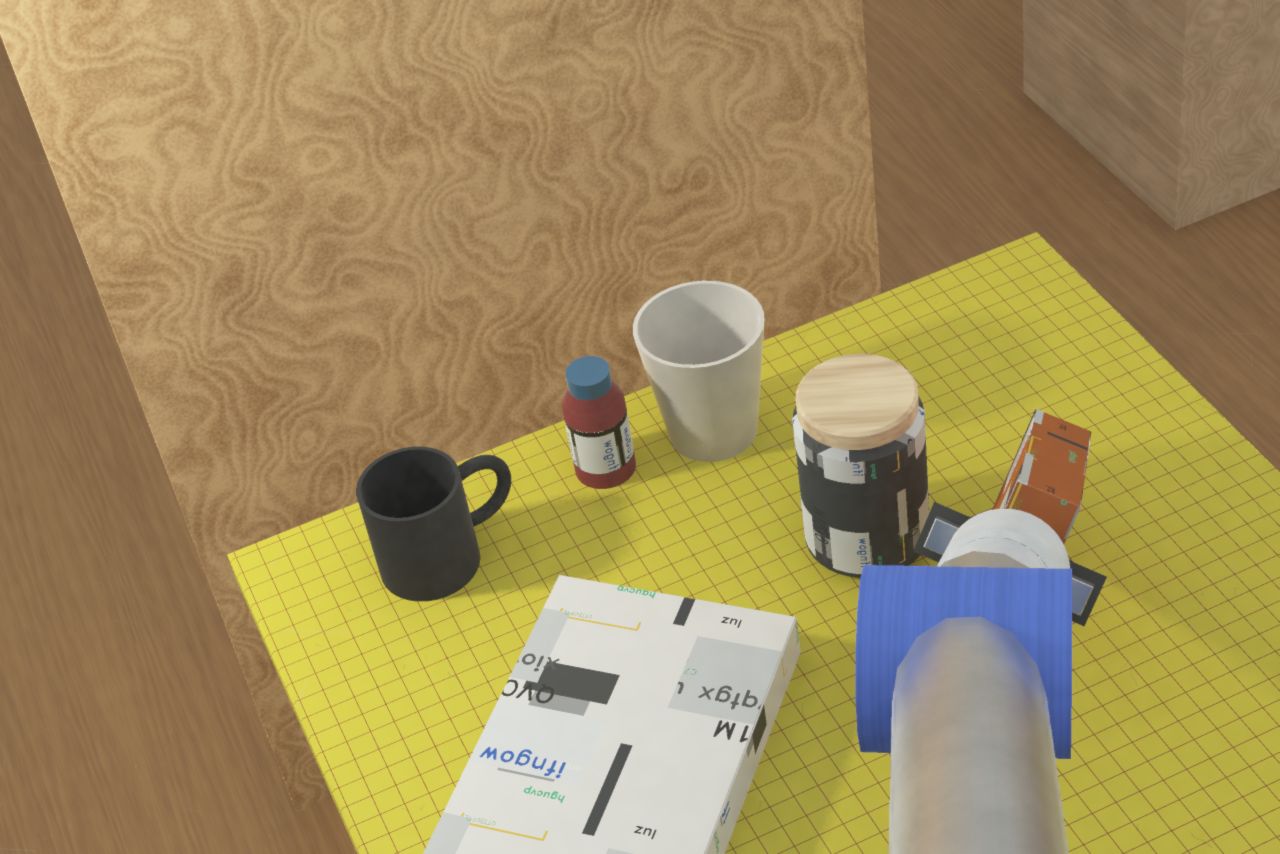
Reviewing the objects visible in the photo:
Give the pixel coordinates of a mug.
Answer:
(435, 536)

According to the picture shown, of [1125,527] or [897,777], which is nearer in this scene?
[897,777]

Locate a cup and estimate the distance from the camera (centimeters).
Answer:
(707, 393), 147.8 centimeters

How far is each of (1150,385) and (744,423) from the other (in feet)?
0.93

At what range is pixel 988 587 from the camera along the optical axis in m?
1.07

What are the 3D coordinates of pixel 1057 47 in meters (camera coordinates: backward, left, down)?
(-2.727, -0.514, -0.467)

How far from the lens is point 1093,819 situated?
1281mm

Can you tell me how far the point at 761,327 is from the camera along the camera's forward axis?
1479 millimetres

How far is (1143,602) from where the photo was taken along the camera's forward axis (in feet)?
4.58

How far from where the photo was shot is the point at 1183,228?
2630 mm

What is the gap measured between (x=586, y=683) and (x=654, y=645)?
0.163 feet

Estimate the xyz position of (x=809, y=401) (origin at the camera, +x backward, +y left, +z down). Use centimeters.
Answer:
(-137.5, -10.5, -1.6)

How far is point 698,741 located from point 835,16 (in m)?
0.76

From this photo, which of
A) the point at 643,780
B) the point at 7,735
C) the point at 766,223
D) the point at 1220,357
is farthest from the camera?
the point at 1220,357

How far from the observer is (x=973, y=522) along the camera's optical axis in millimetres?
1222

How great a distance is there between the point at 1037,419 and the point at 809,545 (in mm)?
173

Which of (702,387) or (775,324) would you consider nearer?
(702,387)

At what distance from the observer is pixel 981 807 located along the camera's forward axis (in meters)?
0.86

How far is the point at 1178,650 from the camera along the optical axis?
1364 mm
